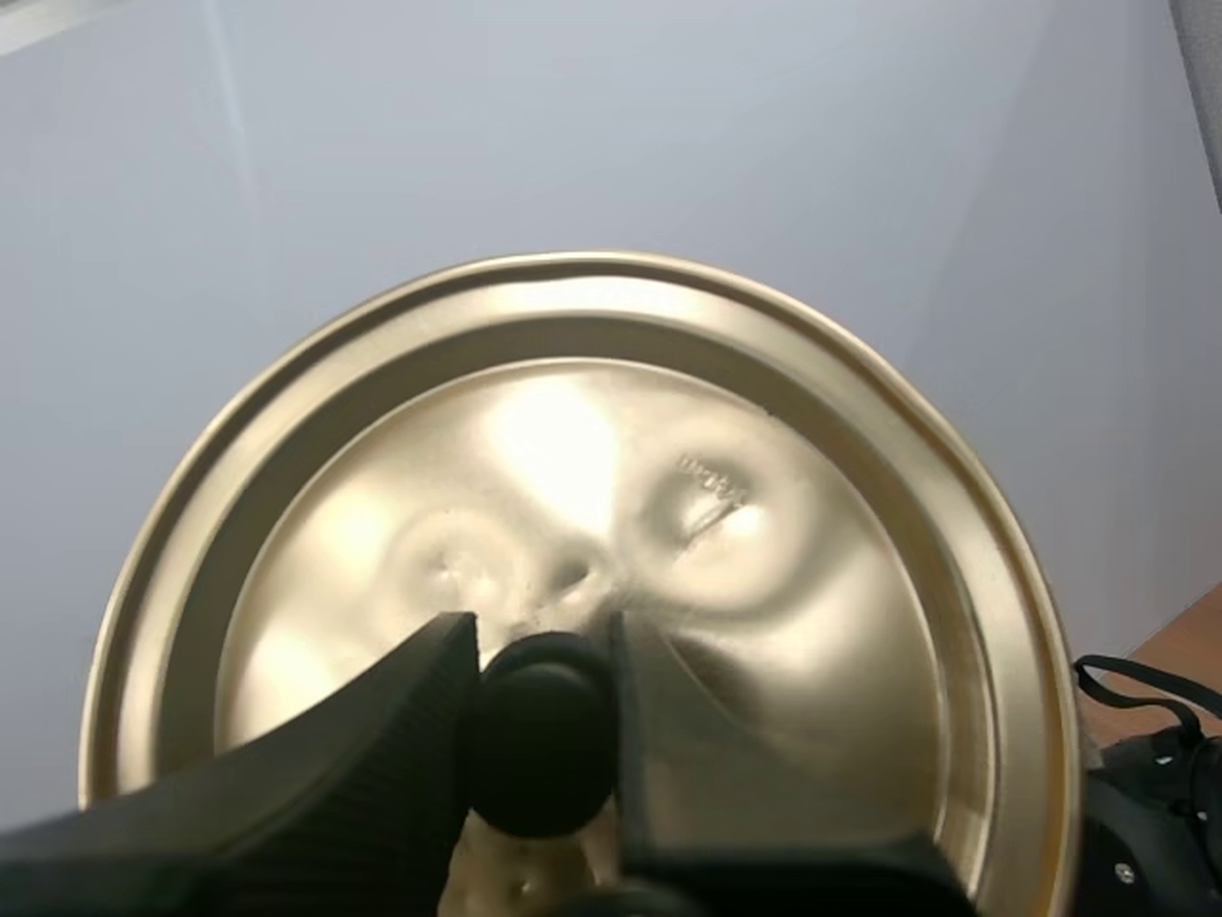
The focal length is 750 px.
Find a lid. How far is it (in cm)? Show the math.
Pixel: (545, 440)
Endpoints: (159, 504), (1054, 613)
Apparent size = sqrt((1054 - 159)^2 + (613 - 504)^2) = 902 px
Real size ≈ 16.1 cm
Depth = focal length * real size / apparent size = 750 * 16.1 / 902 = 13.4 cm
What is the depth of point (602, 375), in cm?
14.7
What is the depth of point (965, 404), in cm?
57.6
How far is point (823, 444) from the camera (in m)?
0.14
